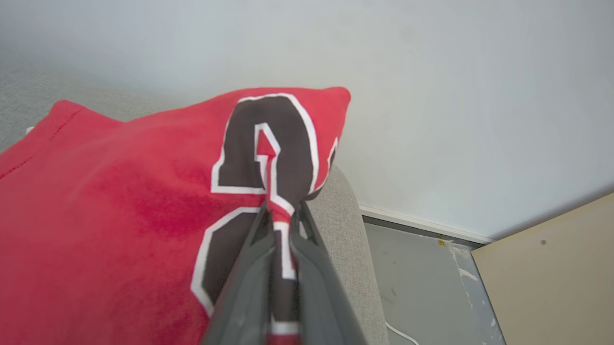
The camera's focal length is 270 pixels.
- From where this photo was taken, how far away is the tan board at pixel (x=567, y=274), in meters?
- 0.670 m from the camera.
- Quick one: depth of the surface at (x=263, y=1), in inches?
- I'd say 12.5 in.
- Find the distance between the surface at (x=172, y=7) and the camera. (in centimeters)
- Estimated at 31.3 cm.
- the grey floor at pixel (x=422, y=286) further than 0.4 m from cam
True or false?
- true
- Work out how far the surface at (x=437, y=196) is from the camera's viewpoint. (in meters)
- Maybe 0.588 m.
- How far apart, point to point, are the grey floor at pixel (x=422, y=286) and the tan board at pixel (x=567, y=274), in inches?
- I get 15.1 in.
